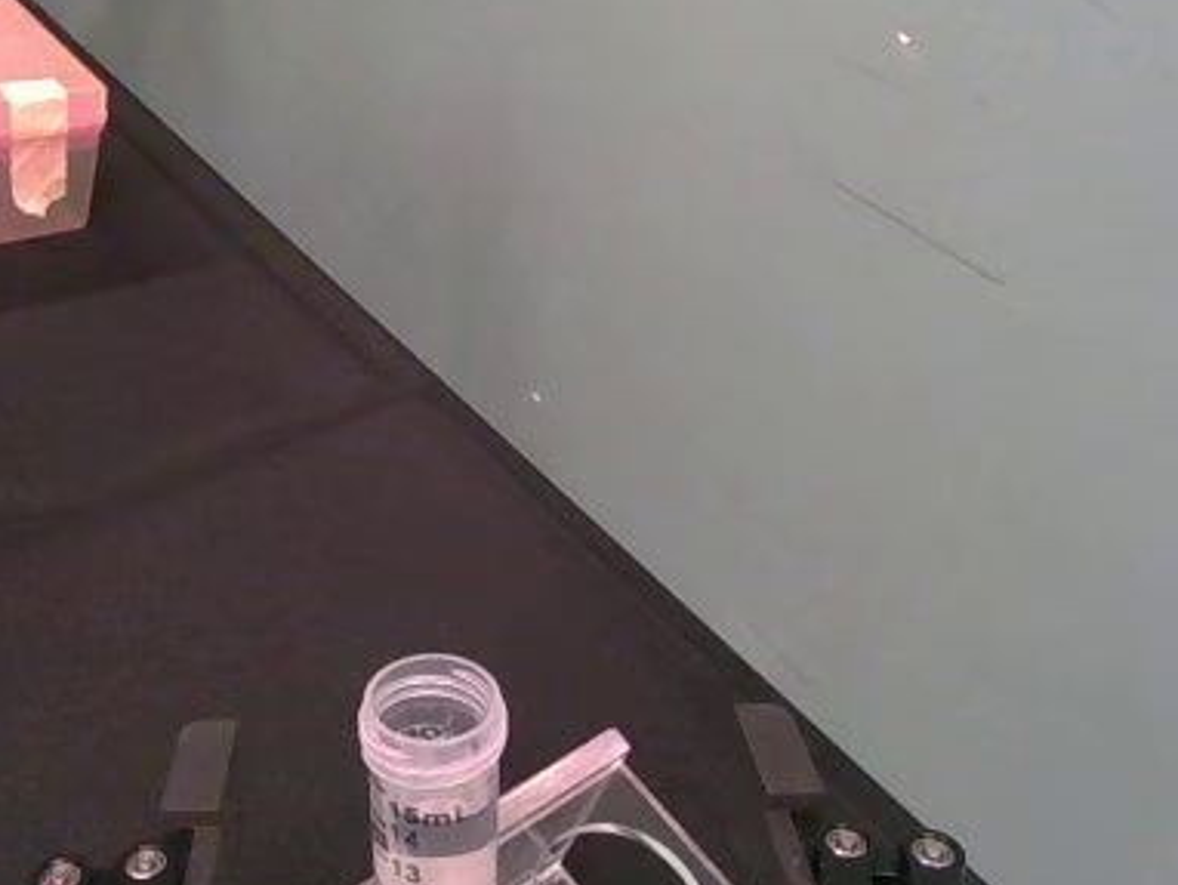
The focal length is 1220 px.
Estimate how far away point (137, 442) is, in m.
0.354
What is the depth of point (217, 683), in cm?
29.6
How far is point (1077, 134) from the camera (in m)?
0.571
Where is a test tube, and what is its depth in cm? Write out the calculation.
Pixel: (433, 710)
Endpoints: (371, 834), (494, 822)
Size in pixels = sqrt((494 - 371)**2 + (834 - 822)**2) = 124 px
Physical size ~ 1.6 cm
Depth = focal length * physical size / size in pixels = 1220 * 1.6 / 124 = 15.7 cm
